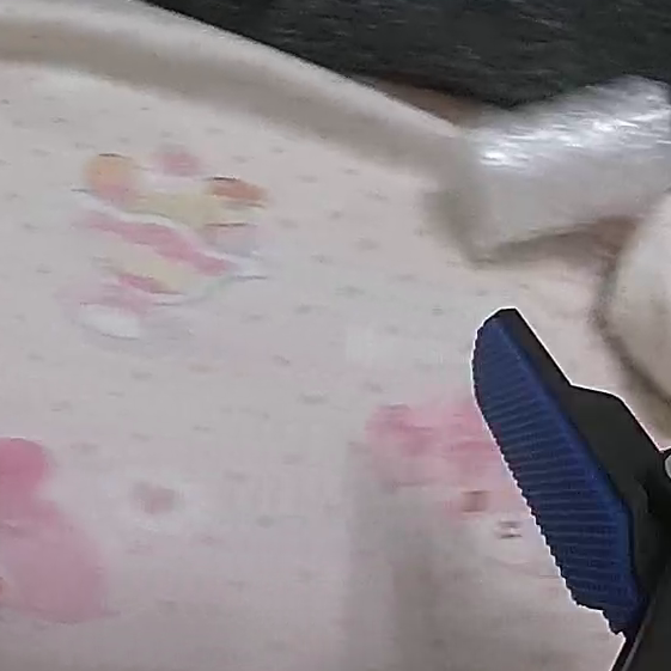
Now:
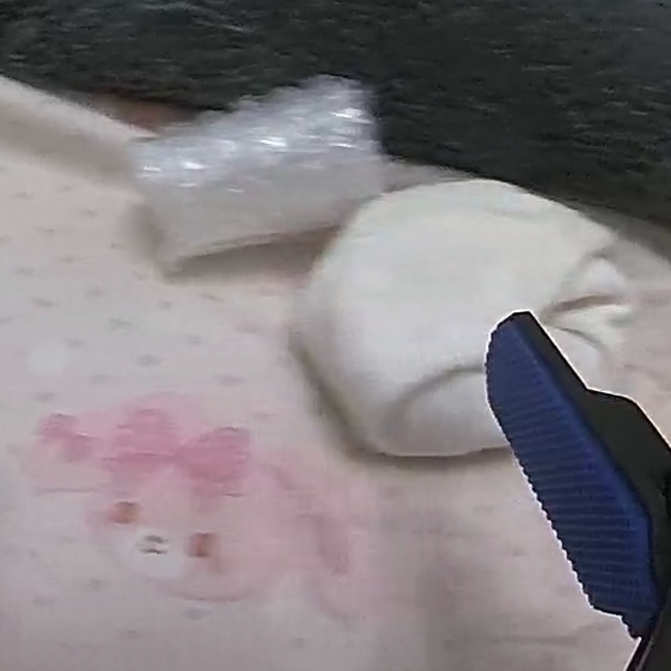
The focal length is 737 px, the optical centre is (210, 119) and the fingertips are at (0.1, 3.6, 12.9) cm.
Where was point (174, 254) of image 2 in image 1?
[489, 240]
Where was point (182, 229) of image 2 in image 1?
[506, 216]
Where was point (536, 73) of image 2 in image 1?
out of view
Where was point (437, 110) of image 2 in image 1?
out of view
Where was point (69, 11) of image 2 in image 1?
out of view
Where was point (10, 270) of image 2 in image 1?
[307, 256]
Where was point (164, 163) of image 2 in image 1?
[504, 150]
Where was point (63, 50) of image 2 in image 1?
[353, 28]
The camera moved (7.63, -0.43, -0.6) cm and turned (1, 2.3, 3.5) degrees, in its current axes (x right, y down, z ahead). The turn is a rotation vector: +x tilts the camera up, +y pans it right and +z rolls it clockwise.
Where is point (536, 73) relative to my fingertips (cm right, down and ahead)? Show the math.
Match in image 1: out of view, so can't triangulate
Depth ≈ 16.6 cm
Right of the camera ≈ 7.9 cm
Down from the camera ≈ -1.1 cm
From the fingertips = (right, down, depth) − fingertips = (7.9, -1.1, 16.6) − (0.1, 3.6, 12.9) = (7.8, -4.7, 3.7) cm
Is that point where the fingertips would close? no
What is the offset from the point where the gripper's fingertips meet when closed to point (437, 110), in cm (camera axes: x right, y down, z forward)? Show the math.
Match in image 1: out of view, so can't triangulate
Depth ≈ 18.8 cm
Right of the camera ≈ 6.0 cm
Down from the camera ≈ -0.2 cm
From the fingertips = (right, down, depth) − fingertips = (6.0, -0.2, 18.8) − (0.1, 3.6, 12.9) = (5.9, -3.8, 5.9) cm
Is that point where the fingertips would close? no
